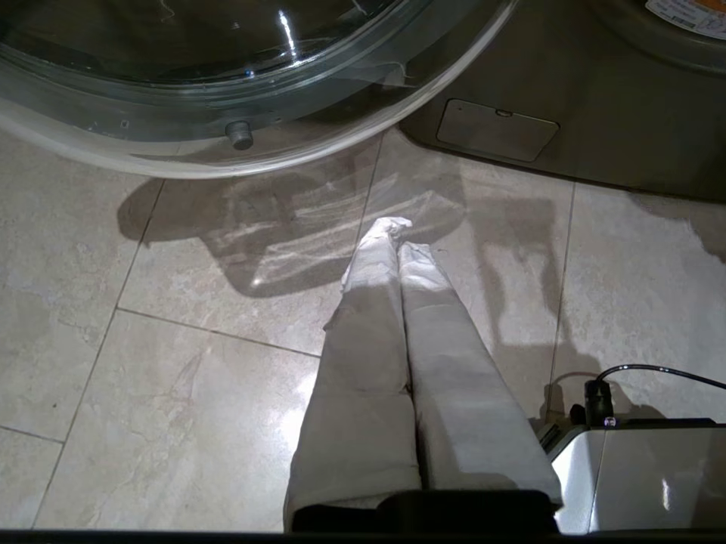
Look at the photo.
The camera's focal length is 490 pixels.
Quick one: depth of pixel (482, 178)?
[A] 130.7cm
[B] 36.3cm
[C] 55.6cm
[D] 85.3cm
[D]

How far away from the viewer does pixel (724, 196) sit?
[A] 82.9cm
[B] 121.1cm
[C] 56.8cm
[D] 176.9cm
[A]

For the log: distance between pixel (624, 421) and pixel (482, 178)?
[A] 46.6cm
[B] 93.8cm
[A]

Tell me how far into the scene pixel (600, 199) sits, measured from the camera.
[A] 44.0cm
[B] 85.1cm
[B]

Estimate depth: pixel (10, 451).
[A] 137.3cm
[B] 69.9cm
[B]

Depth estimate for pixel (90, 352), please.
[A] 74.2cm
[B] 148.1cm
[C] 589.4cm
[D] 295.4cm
[A]

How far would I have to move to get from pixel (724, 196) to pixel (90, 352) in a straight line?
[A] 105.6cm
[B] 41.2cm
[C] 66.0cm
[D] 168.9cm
[A]

